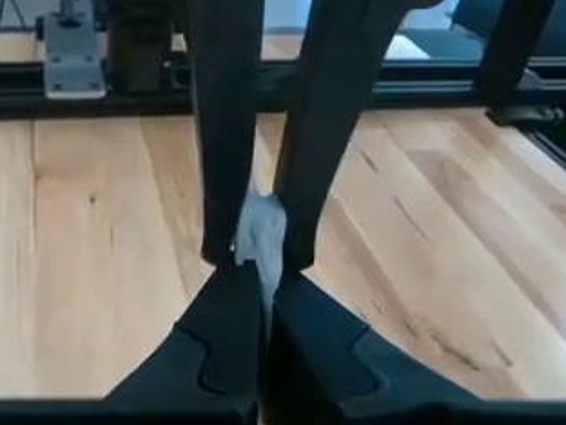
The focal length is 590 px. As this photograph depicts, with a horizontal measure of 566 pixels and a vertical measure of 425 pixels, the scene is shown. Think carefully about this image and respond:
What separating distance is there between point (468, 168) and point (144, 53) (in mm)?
293

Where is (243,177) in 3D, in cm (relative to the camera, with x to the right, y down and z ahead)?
(-0.7, -0.6, 10.2)

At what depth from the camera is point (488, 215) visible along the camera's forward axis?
18.74 inches

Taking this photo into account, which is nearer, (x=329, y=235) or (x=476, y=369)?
(x=476, y=369)

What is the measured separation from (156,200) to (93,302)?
0.346ft

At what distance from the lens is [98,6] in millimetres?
467

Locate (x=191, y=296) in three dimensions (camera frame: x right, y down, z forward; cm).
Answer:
(-5.6, 5.0, 35.2)

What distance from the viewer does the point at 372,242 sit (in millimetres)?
425

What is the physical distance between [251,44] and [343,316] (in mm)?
44

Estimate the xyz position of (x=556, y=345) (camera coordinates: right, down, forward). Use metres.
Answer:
(0.160, 0.079, 0.378)

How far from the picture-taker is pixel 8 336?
0.998 feet

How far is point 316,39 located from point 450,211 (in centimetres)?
39.2

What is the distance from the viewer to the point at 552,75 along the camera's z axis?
0.677m

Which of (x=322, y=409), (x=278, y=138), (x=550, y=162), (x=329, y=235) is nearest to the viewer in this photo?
(x=322, y=409)

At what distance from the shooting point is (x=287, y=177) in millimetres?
104

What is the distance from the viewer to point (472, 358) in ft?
1.172

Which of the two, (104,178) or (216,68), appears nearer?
(216,68)

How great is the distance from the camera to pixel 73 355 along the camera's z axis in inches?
11.96

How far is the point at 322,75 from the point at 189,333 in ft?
0.157

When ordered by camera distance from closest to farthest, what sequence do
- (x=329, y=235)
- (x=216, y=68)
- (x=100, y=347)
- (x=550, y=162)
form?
(x=216, y=68) → (x=100, y=347) → (x=329, y=235) → (x=550, y=162)

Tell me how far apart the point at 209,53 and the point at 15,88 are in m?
0.453

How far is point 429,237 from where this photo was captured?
1.443 ft

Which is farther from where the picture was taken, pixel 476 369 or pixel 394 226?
pixel 394 226
